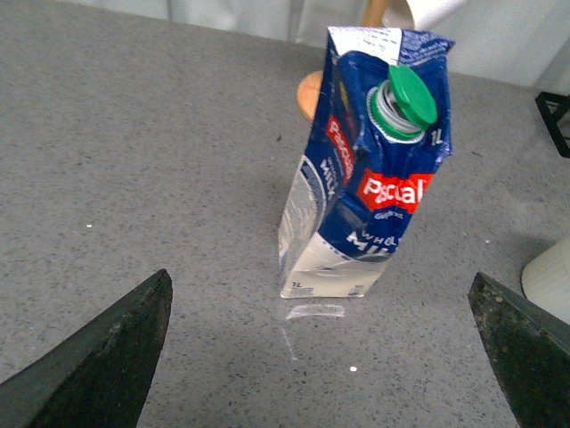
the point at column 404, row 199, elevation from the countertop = 6 inches
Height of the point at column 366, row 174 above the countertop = 6 inches
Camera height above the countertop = 11 inches
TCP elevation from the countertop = 8 inches
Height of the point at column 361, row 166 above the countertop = 7 inches
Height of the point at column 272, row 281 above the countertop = 0 inches
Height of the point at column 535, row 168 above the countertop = 0 inches
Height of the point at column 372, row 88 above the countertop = 8 inches
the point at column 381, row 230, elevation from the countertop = 5 inches
